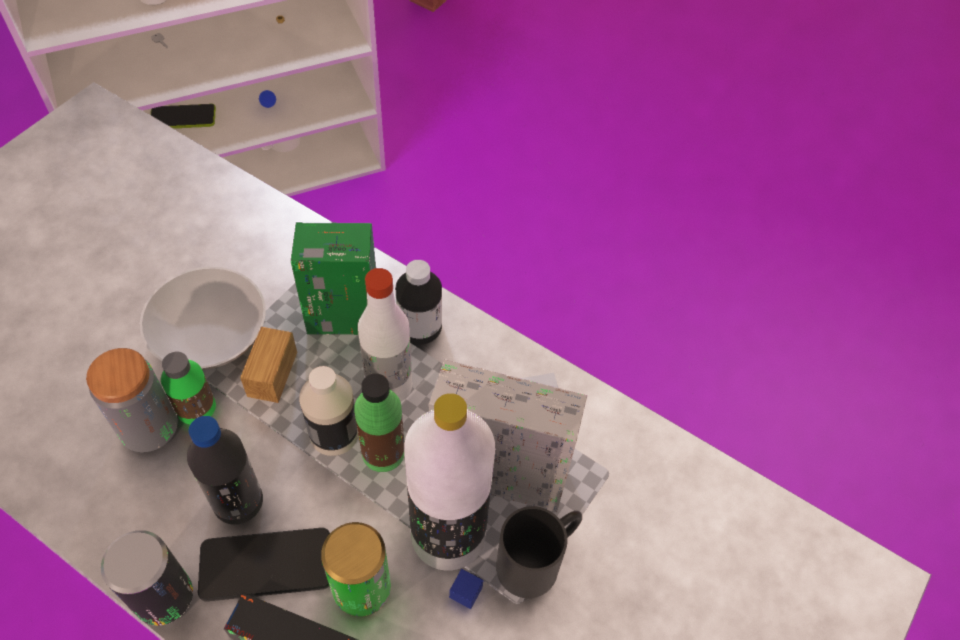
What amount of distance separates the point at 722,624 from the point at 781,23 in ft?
6.959

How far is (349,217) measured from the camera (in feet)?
7.159

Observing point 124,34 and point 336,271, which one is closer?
point 336,271

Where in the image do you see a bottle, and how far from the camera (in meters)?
(449,483), 0.847 meters

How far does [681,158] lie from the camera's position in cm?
233.1

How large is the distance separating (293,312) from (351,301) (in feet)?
0.404

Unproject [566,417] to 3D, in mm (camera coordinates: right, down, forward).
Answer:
(90, 102, 944)

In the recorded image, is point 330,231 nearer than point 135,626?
Yes

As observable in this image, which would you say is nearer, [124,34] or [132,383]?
[132,383]

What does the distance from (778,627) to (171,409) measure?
0.759 meters

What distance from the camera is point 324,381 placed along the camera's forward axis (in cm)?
101.8

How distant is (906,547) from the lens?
1.765 metres

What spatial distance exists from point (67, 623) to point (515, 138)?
1.501 m

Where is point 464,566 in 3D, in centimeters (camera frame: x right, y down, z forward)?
(-1.8, 28.4, 104.4)

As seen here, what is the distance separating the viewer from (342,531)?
941 millimetres

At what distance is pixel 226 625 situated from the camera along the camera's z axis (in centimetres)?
96.5

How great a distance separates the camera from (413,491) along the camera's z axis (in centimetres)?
89.8

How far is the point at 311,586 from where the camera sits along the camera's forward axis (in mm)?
1021
